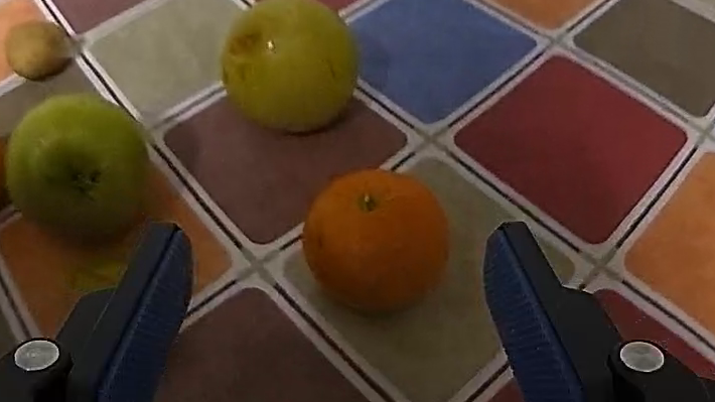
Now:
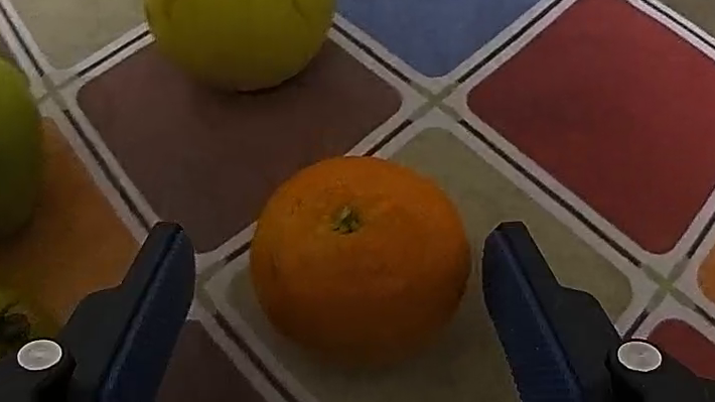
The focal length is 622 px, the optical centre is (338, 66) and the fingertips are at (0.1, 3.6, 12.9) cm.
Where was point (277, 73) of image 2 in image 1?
[318, 119]
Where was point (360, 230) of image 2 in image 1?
[377, 209]
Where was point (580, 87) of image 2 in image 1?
[541, 128]
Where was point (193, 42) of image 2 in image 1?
[259, 97]
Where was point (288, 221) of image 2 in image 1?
[329, 206]
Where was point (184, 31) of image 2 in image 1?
[253, 89]
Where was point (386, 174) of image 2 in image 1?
[395, 180]
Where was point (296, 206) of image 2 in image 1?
[334, 196]
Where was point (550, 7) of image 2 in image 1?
[520, 70]
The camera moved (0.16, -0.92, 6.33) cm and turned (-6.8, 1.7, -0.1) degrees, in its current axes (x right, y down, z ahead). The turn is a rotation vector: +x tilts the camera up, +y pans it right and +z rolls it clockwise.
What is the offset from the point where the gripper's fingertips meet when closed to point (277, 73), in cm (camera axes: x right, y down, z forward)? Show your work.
Match in image 1: (318, 119)
Lens distortion: small
Corrected for the turn = (318, 119) rotated by (6.8, -1.7, 0.1) degrees = (300, 45)
Parallax in y = 45 - 73 = -28 px
Pixels from centre = 45 - 66 = -21 px
Depth = (focal length · move down - pixels from centre · move ahead) / parallax = (622 · (-0.92) - (-21) · 6.33) / (-28) = (-572.24 - (-132.93)) / (-28) = -439.31 / (-28) = 15.7 cm
Right of the camera = (x - centre x) · depth / focal length = (277 - 338) · 15.7 / 622 = -1.5 cm
Down from the camera = (y - centre y) · depth / focal length = (73 - 66) · 15.7 / 622 = 0.2 cm
From the fingertips = (right, down, depth) - fingertips = (-1.5, 0.2, 15.7) - (0.1, 3.6, 12.9) = (-1.6, -3.4, 2.8) cm
Is that point where the fingertips would close? no
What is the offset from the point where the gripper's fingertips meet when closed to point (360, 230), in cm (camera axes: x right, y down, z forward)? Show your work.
Match in image 1: (377, 209)
Lens distortion: small
Corrected for the turn = (377, 209) rotated by (6.8, -1.7, 0.1) degrees = (358, 133)
Parallax in y = 133 - 230 = -97 px
Pixels from centre = 133 - 66 = 67 px
Depth = (focal length · move down - pixels from centre · move ahead) / parallax = (622 · (-0.92) - 67 · 6.33) / (-97) = (-572.24 - 424.11) / (-97) = -996.35 / (-97) = 10.3 cm
Right of the camera = (x - centre x) · depth / focal length = (360 - 338) · 10.3 / 622 = 0.4 cm
Down from the camera = (y - centre y) · depth / focal length = (230 - 66) · 10.3 / 622 = 2.7 cm
From the fingertips = (right, down, depth) - fingertips = (0.4, 2.7, 10.3) - (0.1, 3.6, 12.9) = (0.3, -0.9, -2.6) cm
Is that point where the fingertips would close? maybe
